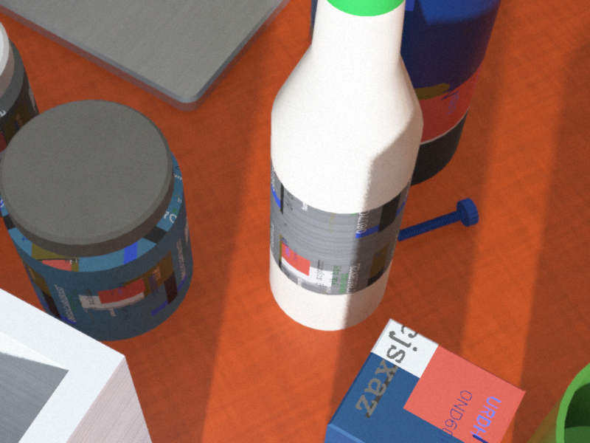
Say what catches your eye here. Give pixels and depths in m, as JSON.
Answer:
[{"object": "jar", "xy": [98, 218], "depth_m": 0.413}]

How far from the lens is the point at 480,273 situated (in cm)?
51.8

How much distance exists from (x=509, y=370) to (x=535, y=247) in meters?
0.072

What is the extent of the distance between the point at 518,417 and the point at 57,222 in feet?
0.771

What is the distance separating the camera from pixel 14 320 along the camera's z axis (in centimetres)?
25.9

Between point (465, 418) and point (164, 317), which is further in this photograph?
point (164, 317)

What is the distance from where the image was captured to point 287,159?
0.386 meters

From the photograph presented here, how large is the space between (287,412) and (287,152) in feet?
0.492

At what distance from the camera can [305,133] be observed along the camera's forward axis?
373 mm

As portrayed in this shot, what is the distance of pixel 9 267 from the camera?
51.2cm

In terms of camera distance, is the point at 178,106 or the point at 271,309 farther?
the point at 178,106

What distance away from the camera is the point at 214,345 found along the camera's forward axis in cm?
49.4

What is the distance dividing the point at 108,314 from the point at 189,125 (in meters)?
0.140

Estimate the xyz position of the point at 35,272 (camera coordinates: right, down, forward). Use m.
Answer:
(-0.114, 0.023, 0.442)

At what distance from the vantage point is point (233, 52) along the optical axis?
0.571 meters

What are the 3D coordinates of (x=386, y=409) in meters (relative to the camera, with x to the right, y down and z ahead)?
(0.026, 0.054, 0.287)

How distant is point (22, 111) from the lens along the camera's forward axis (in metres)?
0.480
